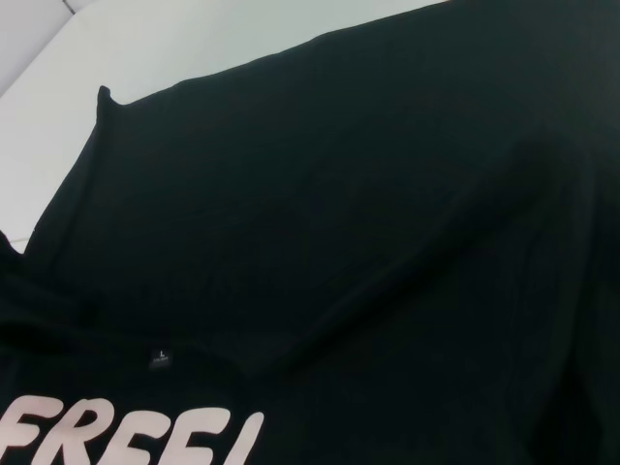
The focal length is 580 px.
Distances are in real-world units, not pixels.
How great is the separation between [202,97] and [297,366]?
0.36m

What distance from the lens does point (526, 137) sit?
342mm

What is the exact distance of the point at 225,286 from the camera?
0.38m

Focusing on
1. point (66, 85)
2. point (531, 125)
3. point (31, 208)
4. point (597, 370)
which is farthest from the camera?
point (66, 85)

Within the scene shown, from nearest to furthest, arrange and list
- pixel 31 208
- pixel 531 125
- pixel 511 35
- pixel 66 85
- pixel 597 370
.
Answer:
1. pixel 597 370
2. pixel 531 125
3. pixel 511 35
4. pixel 31 208
5. pixel 66 85

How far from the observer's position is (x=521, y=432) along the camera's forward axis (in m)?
0.24

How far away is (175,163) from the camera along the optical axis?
0.52 metres

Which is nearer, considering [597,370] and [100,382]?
[597,370]

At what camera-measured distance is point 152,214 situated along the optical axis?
0.48 metres

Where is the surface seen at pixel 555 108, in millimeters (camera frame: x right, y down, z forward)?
(141, -74, 347)

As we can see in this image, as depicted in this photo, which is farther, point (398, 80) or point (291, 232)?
point (398, 80)

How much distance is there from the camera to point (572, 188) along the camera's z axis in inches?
11.99

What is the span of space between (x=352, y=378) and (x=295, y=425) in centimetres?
3.5

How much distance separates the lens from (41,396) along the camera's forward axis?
365 mm

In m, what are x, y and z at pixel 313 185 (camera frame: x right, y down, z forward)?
(-0.002, -0.034, 0.406)

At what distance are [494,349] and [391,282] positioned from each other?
0.222 ft

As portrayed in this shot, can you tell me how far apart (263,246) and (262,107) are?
177 mm

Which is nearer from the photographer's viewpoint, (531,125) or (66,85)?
(531,125)

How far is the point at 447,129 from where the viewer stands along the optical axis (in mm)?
379

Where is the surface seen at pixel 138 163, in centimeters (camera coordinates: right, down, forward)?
(-16.6, -6.7, 55.2)

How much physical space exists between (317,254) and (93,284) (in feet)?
0.63

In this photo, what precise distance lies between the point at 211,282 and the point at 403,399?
0.541 feet

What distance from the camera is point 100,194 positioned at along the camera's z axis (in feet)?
1.78
